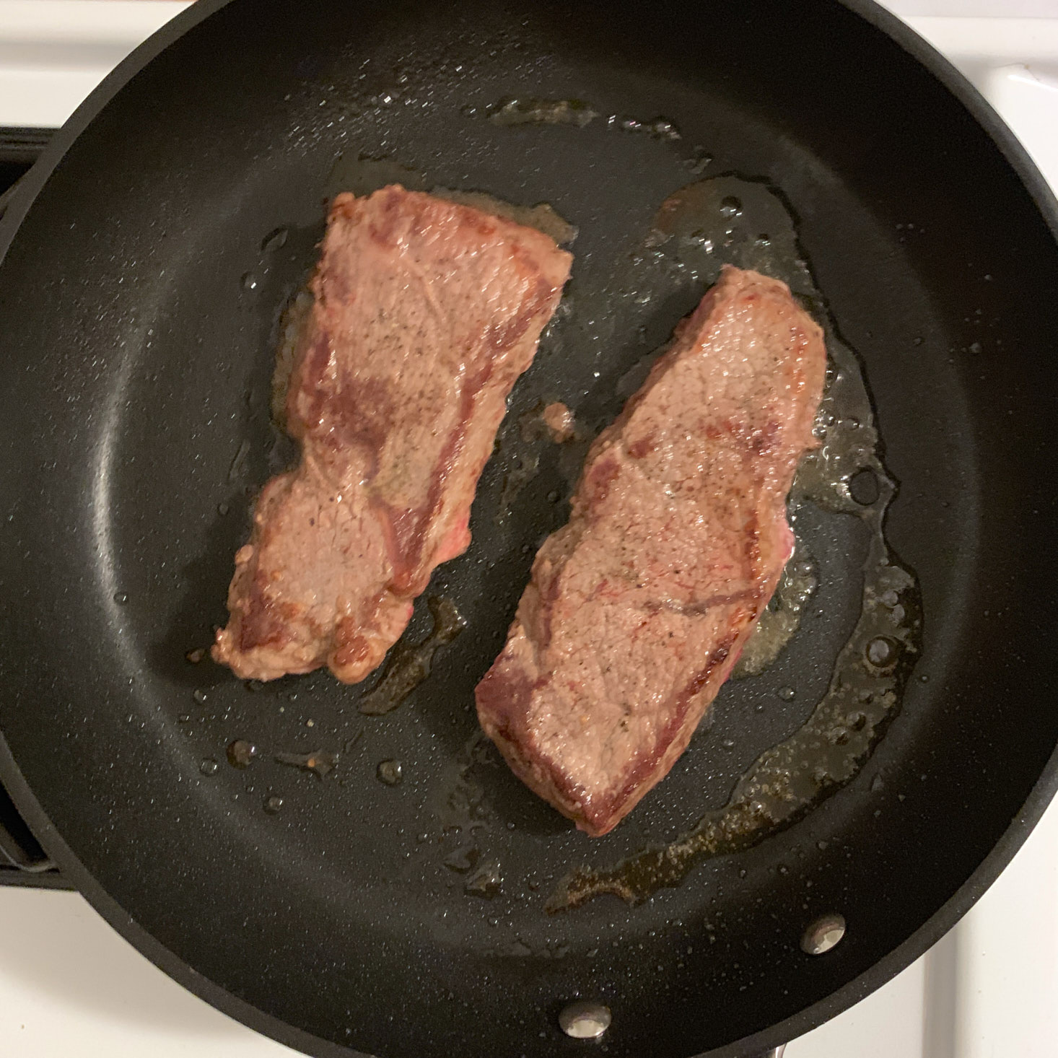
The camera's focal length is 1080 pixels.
<question>How much jaw opening does the steak @ (658, 558) require?
(A) 3.1 centimetres
(B) 10.7 centimetres
(C) 19.8 centimetres
(D) 5.8 centimetres</question>
<answer>D</answer>
<question>Can you estimate how long the steak @ (658, 558) is?
(A) 15.5 centimetres
(B) 32.5 centimetres</question>
<answer>A</answer>
